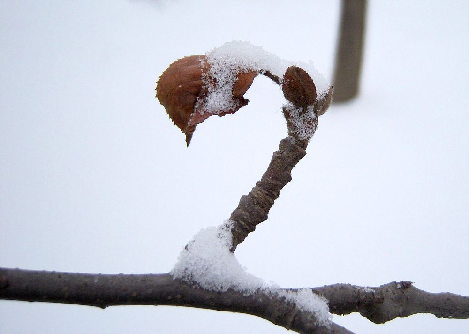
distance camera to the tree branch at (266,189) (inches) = 6.1
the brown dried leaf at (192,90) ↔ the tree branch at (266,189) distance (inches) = 1.5
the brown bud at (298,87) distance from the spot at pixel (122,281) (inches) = 3.0
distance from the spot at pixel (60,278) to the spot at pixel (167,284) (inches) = 1.1
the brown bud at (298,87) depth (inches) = 5.9
